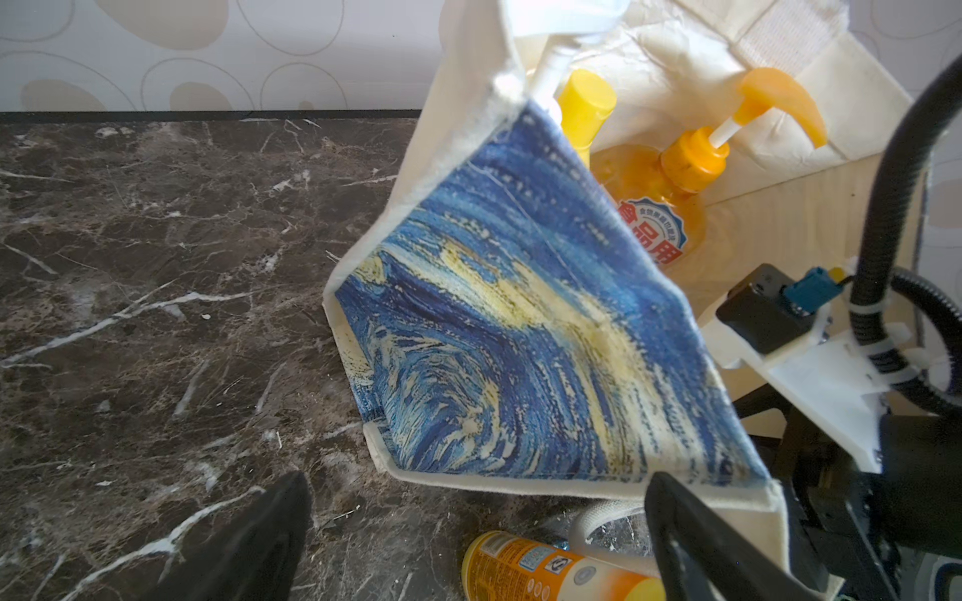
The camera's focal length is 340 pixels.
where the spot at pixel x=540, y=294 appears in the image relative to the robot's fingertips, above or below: above
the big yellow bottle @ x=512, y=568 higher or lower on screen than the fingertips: lower
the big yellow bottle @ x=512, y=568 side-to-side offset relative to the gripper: 2.1 cm to the right
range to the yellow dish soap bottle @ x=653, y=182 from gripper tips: 23.8 cm
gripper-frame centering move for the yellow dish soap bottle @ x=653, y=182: 12.9 cm to the right; 4.9 cm up
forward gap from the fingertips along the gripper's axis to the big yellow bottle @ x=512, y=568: 4.7 cm
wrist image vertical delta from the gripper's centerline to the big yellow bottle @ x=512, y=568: 13.3 cm down
